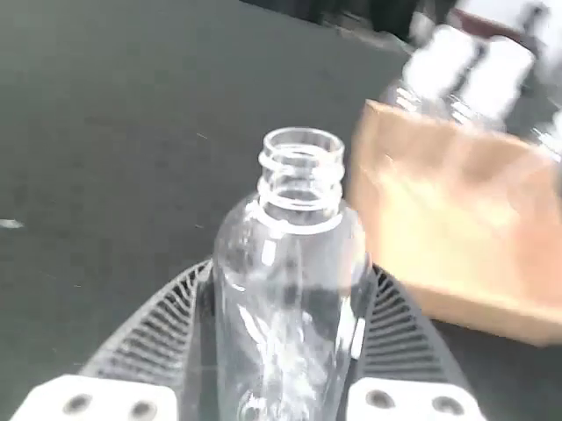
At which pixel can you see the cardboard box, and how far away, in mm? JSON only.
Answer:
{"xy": [457, 238], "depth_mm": 330}

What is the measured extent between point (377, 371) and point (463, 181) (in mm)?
316

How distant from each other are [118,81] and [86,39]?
0.258 feet

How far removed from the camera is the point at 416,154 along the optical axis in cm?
35.8

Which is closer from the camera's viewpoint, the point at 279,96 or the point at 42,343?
the point at 42,343

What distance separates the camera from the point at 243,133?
1.230 feet

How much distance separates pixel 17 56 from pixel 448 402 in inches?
19.47

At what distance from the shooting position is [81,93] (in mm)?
392

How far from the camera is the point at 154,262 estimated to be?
304 millimetres

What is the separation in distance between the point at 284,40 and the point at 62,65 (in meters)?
0.234

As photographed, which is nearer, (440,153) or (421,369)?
(421,369)

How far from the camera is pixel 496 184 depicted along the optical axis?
357mm

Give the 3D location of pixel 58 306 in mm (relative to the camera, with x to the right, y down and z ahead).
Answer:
(-155, 72, 286)

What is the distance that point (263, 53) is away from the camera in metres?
0.433

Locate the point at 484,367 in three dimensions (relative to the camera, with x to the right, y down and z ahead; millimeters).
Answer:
(147, 115, 282)

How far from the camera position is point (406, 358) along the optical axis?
3.42 inches

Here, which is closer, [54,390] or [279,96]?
[54,390]

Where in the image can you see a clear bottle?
(294, 290)

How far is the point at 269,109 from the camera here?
39.2 cm
